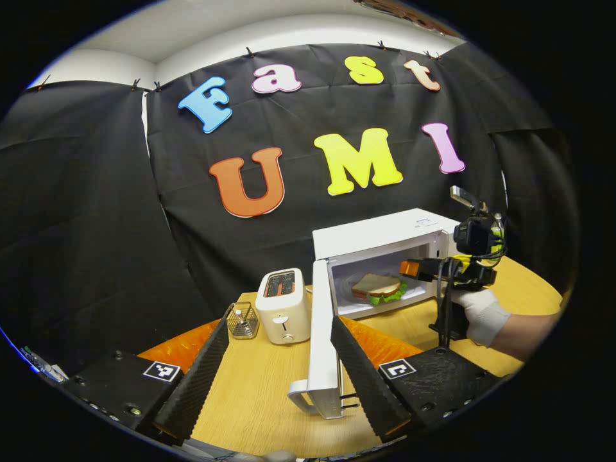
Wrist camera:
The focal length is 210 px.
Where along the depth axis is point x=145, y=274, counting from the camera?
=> It's roughly 565 mm from the lens.
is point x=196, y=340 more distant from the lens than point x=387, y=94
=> Nope
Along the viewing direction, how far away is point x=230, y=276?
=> Close to 836 mm.
